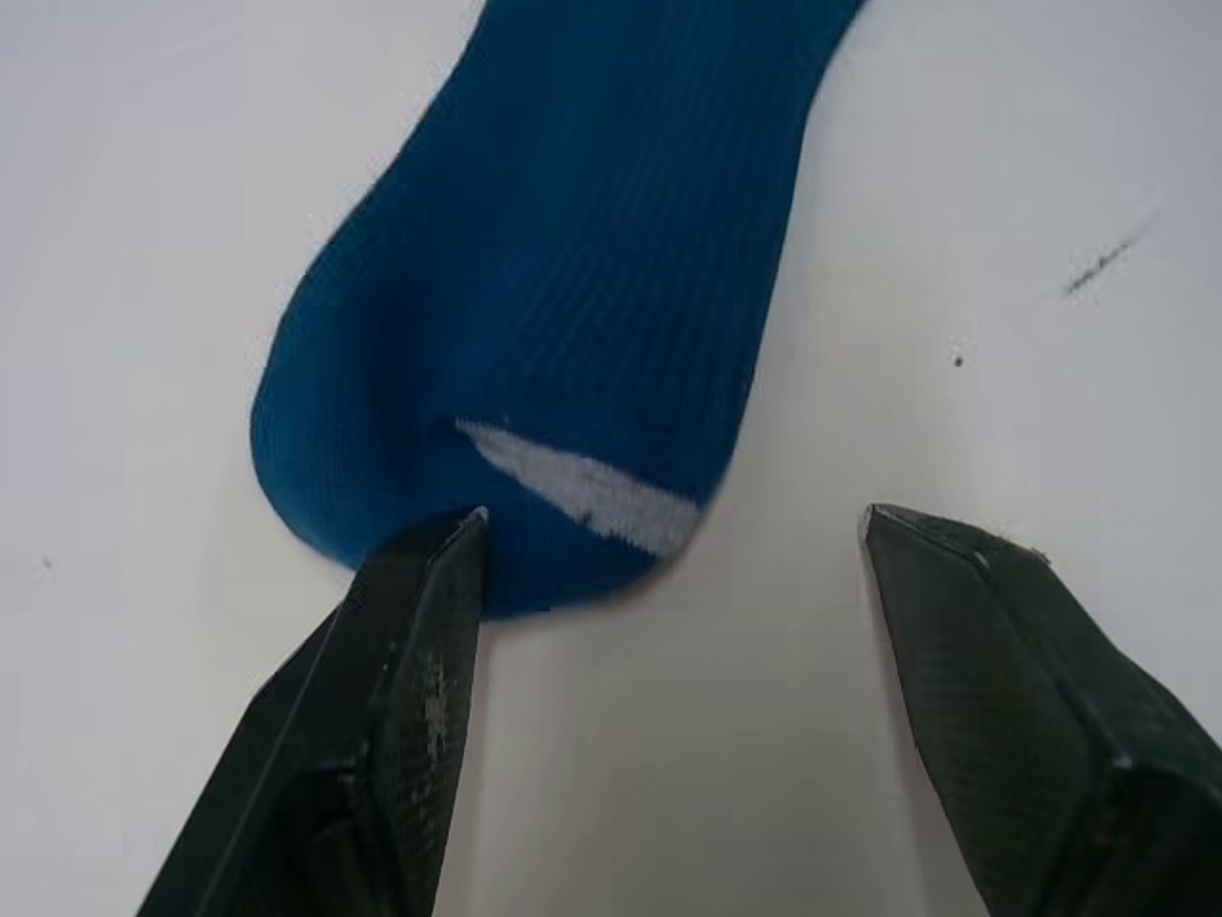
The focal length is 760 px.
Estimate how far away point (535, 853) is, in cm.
8.7
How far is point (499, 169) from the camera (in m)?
0.14
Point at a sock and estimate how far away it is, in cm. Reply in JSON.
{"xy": [524, 329], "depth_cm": 10.7}
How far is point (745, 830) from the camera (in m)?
0.09
